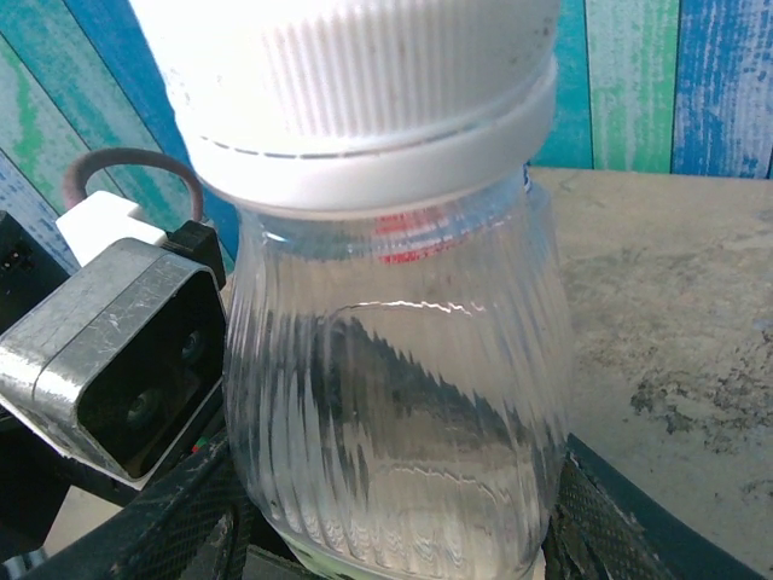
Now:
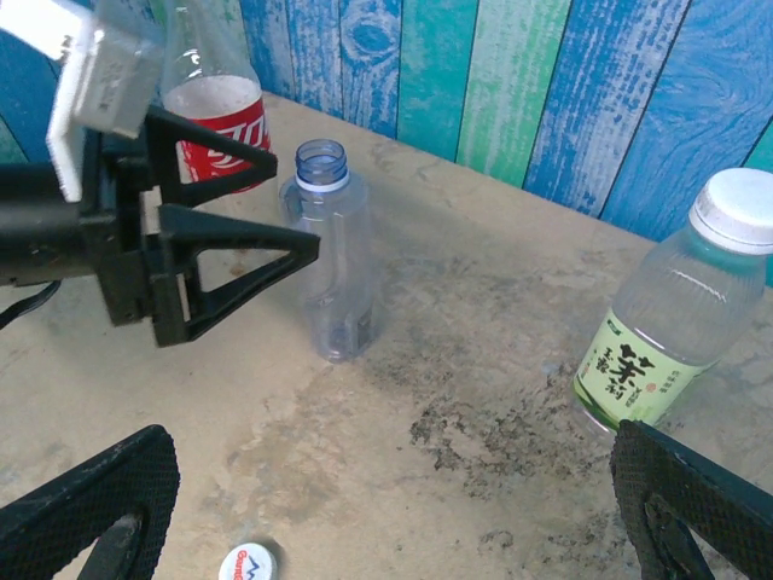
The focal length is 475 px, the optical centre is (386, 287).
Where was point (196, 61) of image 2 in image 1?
hidden
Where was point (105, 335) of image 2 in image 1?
hidden
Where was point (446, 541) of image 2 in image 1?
[704, 496]
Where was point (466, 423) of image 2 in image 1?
[687, 388]
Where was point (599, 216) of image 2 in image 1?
[768, 176]
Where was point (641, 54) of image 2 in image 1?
[771, 9]
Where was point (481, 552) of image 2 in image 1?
[747, 502]
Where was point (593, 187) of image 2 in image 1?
[752, 150]
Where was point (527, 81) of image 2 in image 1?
[651, 73]
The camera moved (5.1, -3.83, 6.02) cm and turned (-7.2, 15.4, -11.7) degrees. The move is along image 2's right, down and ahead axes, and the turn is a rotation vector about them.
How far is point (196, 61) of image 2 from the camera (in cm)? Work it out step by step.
Same point in image 1: hidden, so can't triangulate
Estimated depth ≈ 32.2 cm
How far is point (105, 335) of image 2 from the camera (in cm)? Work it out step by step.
Same point in image 1: hidden, so can't triangulate
Estimated depth ≈ 41.0 cm
